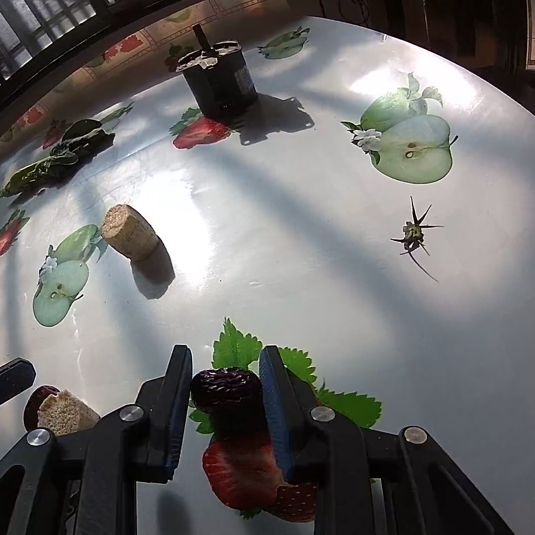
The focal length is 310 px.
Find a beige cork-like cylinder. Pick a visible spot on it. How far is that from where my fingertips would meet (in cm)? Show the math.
Where the fingertips would meet: at (224, 358), depth ≈ 12.9 cm
Beige cork-like cylinder: at (124, 228), depth ≈ 17.2 cm
Ahead = object depth − fingertip depth = 17.2 − 12.9 = 4.3 cm
Right of the fingertips ≈ -5.8 cm
Down from the fingertips ≈ -6.2 cm
Total distance = √(ahead² + right² + down²) = √(4.3² + (-5.8)² + (-6.2)²) = 9.5 cm
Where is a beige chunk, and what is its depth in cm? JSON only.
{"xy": [62, 414], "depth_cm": 12.8}
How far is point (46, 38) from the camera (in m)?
0.861
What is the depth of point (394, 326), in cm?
11.6
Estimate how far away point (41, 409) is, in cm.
13.0
